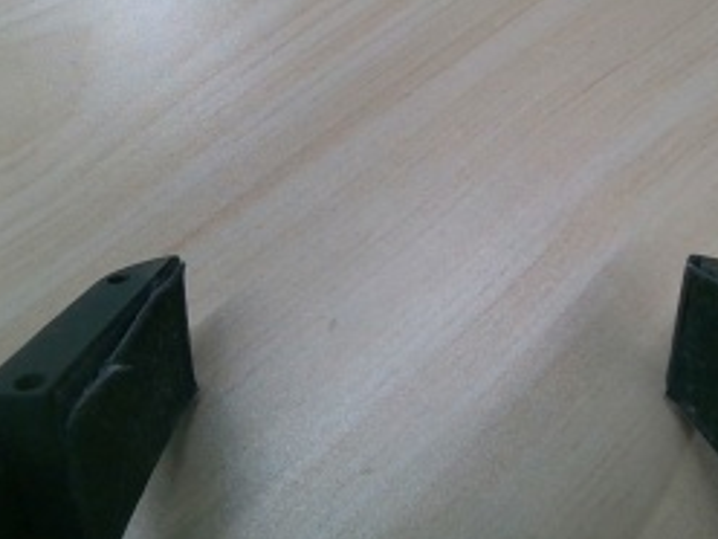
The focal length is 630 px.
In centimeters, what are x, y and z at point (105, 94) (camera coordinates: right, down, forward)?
(-5.7, -3.9, 14.1)

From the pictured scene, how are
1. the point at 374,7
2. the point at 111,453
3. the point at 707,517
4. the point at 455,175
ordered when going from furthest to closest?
the point at 374,7
the point at 455,175
the point at 707,517
the point at 111,453

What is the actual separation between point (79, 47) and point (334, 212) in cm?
7.6

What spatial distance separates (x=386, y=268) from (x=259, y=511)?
48mm

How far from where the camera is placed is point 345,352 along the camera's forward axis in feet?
0.37

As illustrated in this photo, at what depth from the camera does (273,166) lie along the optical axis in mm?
131

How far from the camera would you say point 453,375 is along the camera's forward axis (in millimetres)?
110

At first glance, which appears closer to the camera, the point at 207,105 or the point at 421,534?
the point at 421,534

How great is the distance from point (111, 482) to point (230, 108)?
0.09m

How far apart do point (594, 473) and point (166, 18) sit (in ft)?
0.45

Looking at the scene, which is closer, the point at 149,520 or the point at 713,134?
the point at 149,520

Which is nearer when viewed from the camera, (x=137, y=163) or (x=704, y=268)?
(x=704, y=268)

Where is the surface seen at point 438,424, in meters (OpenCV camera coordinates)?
(0.013, 0.026, 0.107)

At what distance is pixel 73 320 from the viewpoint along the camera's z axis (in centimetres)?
7.4

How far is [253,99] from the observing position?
0.455 ft

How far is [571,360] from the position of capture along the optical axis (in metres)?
0.11

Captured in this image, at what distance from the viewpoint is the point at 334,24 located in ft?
0.49

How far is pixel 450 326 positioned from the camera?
114 millimetres

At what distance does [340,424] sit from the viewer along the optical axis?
0.11 metres

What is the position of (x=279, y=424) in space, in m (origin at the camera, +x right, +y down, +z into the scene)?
(-0.013, 0.026, 0.107)

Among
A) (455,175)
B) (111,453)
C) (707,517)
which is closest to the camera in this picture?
(111,453)

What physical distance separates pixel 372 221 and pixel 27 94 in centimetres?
8.4

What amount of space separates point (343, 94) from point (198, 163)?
35mm
